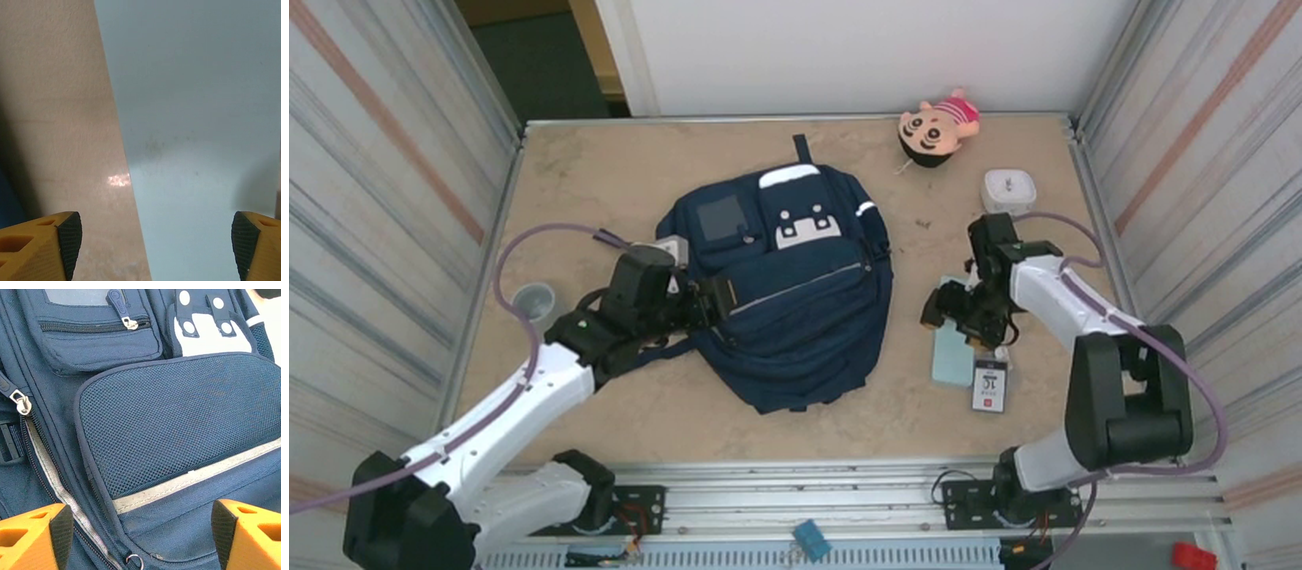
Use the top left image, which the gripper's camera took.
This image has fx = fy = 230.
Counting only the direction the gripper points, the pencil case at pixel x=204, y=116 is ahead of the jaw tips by 18mm.
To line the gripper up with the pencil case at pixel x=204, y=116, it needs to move 18mm to the right.
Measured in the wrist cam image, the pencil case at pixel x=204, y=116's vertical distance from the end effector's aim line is 41mm up.
